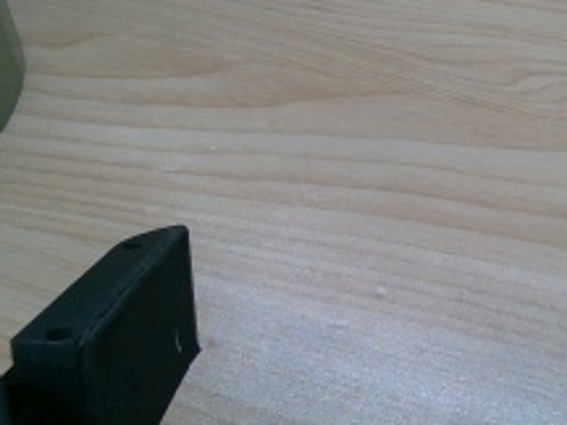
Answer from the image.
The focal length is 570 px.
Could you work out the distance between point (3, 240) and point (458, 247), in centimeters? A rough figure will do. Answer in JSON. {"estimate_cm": 12}
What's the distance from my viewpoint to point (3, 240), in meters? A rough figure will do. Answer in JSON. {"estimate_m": 0.16}
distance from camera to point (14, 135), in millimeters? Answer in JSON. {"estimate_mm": 181}
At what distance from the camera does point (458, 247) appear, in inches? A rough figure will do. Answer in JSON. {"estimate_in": 6}
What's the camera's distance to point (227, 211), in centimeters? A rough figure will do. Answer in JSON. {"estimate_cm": 16}
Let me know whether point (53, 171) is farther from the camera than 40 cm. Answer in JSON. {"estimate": false}
